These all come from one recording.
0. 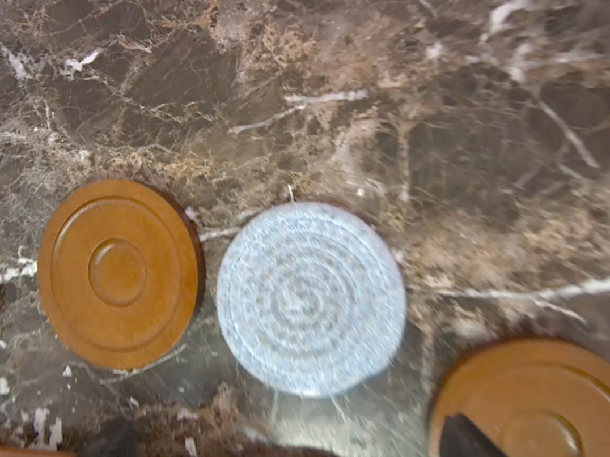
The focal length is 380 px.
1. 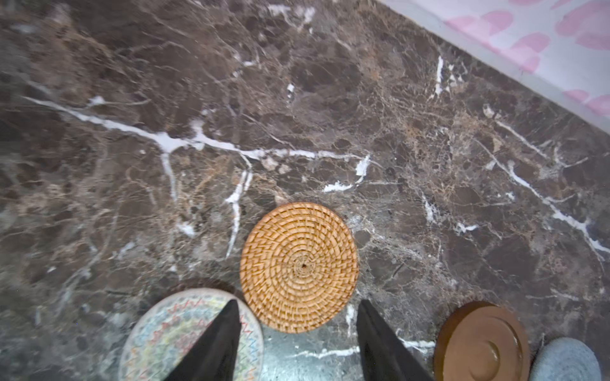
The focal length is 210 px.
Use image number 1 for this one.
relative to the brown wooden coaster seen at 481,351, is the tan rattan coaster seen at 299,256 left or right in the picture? left
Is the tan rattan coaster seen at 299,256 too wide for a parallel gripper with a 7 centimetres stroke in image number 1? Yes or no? yes
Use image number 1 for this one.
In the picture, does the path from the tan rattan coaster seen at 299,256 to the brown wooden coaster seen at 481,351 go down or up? down
